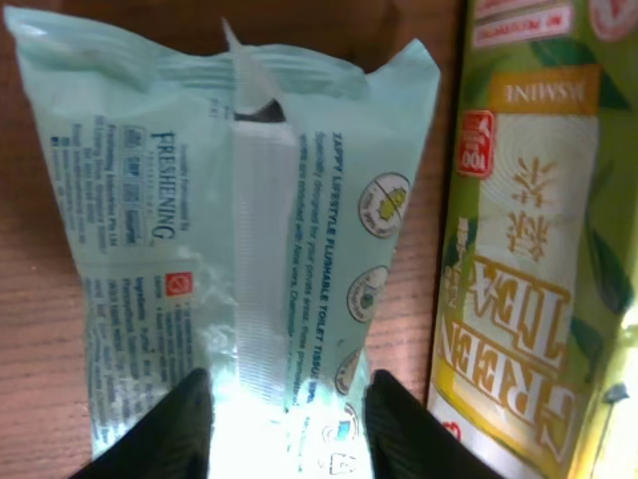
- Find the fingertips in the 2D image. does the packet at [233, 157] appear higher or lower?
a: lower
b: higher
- b
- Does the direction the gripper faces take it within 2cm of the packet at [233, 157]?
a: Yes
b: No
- b
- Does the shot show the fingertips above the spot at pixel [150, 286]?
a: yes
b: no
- b
